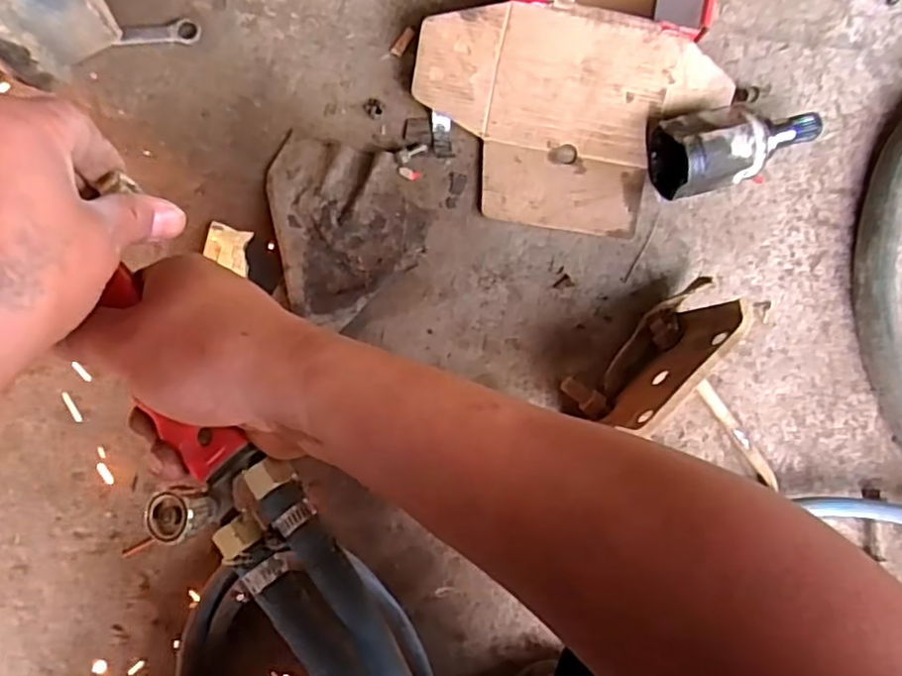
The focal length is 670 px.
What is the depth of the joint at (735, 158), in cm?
63.6
